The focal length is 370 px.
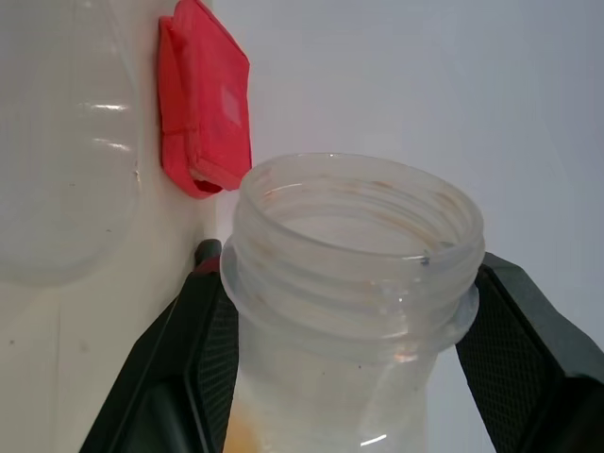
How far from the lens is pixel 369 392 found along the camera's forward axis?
8.0 cm

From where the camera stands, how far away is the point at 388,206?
9.4 centimetres

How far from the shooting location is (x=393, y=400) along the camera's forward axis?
0.085 metres

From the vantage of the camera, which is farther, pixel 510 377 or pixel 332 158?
pixel 332 158

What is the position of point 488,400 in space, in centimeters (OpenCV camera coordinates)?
(3.7, 3.4, 7.1)

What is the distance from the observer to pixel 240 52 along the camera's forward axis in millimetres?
531

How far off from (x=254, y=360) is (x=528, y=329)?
5.3cm

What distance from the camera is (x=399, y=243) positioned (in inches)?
3.65

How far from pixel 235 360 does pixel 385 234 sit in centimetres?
4.7

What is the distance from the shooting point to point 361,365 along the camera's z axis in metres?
0.071

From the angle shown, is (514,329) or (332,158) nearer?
(514,329)

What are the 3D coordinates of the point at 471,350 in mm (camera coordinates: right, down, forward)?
(37, 27, 77)

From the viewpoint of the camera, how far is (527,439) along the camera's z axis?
0.062 metres

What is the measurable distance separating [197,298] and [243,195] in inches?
0.96

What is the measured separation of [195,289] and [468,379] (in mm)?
60

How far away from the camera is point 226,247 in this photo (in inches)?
3.05

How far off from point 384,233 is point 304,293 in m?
0.036

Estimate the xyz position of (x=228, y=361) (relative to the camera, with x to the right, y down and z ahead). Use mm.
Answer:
(-13, 27, 73)

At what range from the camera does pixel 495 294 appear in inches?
2.77
